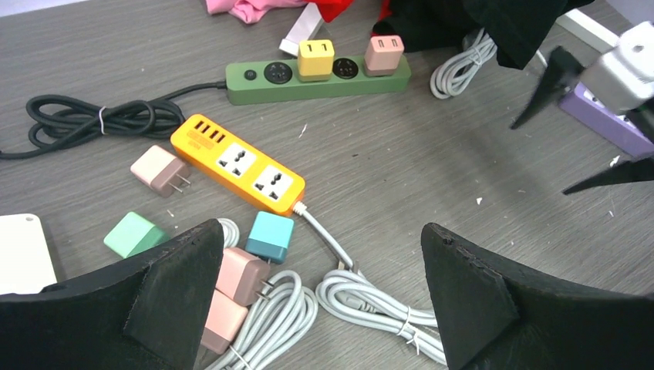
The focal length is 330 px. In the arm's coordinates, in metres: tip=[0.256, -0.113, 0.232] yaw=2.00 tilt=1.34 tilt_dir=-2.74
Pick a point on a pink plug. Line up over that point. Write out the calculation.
Pink plug: at (384, 53)
Where the gripper would land: (302, 294)
Offset right in the image ≈ 0.088 m
Offset up in the image ≈ 0.276 m
Image right, in the arm's axes = (cos(yaw), sin(yaw)) = (cos(2.00), sin(2.00)) = (-0.416, 0.909)
Image up, in the arm's axes = (-sin(yaw), cos(yaw)) = (-0.909, -0.416)
Move = offset right × image right + offset up × image up = 0.088 × (-0.416, 0.909) + 0.276 × (-0.909, -0.416) = (-0.287, -0.035) m
Goal = tip + move = (0.256, -0.113) + (-0.287, -0.035) = (-0.031, -0.148) m
Length of the move = √((-0.287)² + (-0.035)²) = 0.289 m
Lined up to begin with (within 0.02 m)? 0.289 ≥ 0.02, so no
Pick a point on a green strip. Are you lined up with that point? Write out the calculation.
Green strip: at (318, 89)
Where the gripper would land: (302, 294)
Offset right in the image ≈ 0.012 m
Offset up in the image ≈ 0.260 m
Image right, in the arm's axes = (cos(yaw), sin(yaw)) = (cos(2.00), sin(2.00)) = (-0.416, 0.909)
Image up, in the arm's axes = (-sin(yaw), cos(yaw)) = (-0.909, -0.416)
Move = offset right × image right + offset up × image up = 0.012 × (-0.416, 0.909) + 0.260 × (-0.909, -0.416) = (-0.241, -0.097) m
Goal = tip + move = (0.256, -0.113) + (-0.241, -0.097) = (0.015, -0.210) m
Length of the move = √((-0.241)² + (-0.097)²) = 0.260 m
Lined up (within 0.02 m)? 0.260 ≥ 0.02, so no
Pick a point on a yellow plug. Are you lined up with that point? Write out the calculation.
Yellow plug: at (316, 58)
Where the gripper would land: (302, 294)
Offset right in the image ≈ 0.005 m
Offset up in the image ≈ 0.257 m
Image right, in the arm's axes = (cos(yaw), sin(yaw)) = (cos(2.00), sin(2.00)) = (-0.416, 0.909)
Image up, in the arm's axes = (-sin(yaw), cos(yaw)) = (-0.909, -0.416)
Move = offset right × image right + offset up × image up = 0.005 × (-0.416, 0.909) + 0.257 × (-0.909, -0.416) = (-0.236, -0.102) m
Goal = tip + move = (0.256, -0.113) + (-0.236, -0.102) = (0.020, -0.215) m
Length of the move = √((-0.236)² + (-0.102)²) = 0.257 m
Lined up (within 0.02 m)? 0.257 ≥ 0.02, so no
